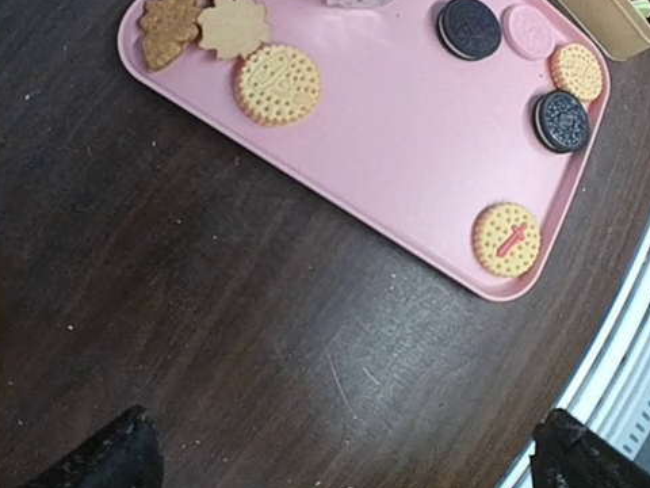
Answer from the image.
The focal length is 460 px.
(1) To tap the pink cookie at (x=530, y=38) on the edge nearest to the gripper, which edge should the gripper aim for, right or left as seen by the camera?
[a] right [b] left
Solution: [b] left
(2) Should a person facing the camera turn right to look at the pink cookie?
[a] yes [b] no
Solution: [b] no
